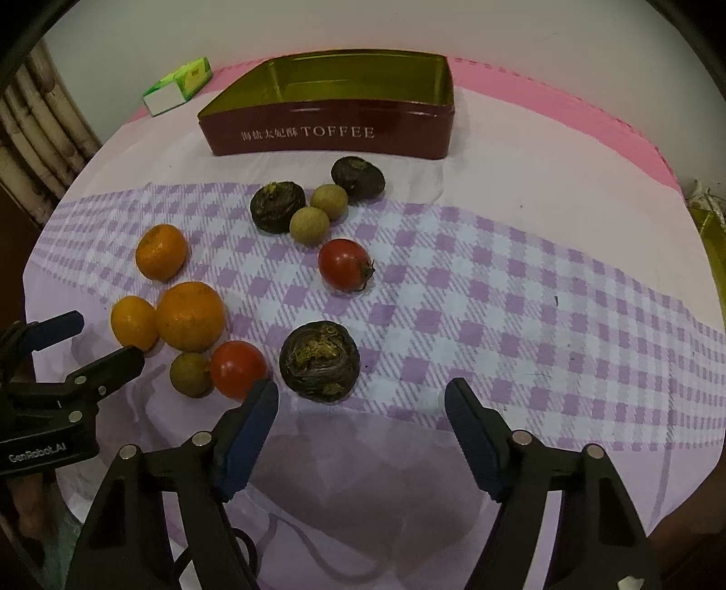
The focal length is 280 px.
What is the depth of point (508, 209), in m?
0.18
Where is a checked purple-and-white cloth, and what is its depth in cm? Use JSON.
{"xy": [581, 355], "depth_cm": 13.4}
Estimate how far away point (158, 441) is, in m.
0.13
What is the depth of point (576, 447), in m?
0.11
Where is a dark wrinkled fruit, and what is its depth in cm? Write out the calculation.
Position in the image: (318, 357)
Edge pixels: (279, 361), (359, 361)
Size in the image = 359 - 279 = 80 px
True size: about 3.7 cm
Distance from the camera = focal length * true size / size in the image = 280 * 3.7 / 80 = 12.9 cm
